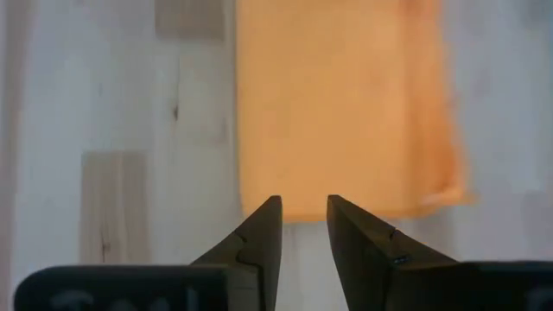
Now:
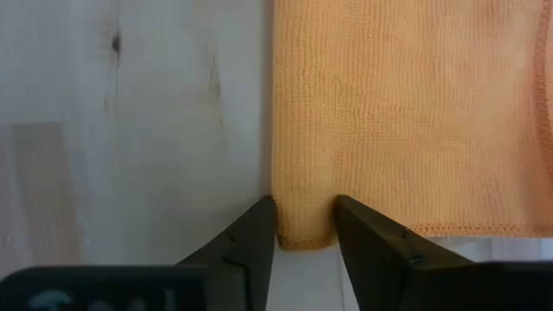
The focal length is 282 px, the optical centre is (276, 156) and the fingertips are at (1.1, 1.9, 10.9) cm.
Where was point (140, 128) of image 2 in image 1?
[183, 154]
